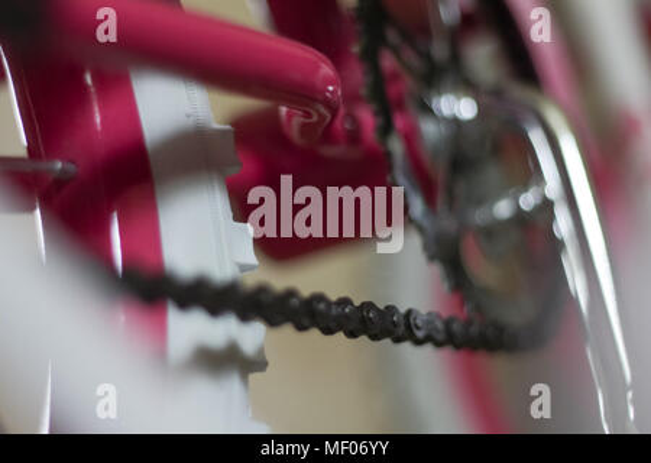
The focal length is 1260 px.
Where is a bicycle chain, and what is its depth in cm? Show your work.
Pixel: (329, 313)
Edge pixels: (120, 278), (537, 342)
Size in pixels = √((537 - 120)² + (342 - 278)²) = 422 px
Real size ≈ 11.5 cm
Distance = focal length × real size / size in pixels = 1260 × 11.5 / 422 = 34.3 cm
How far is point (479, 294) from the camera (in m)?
0.450
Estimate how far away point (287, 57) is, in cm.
32.4
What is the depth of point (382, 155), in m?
0.441
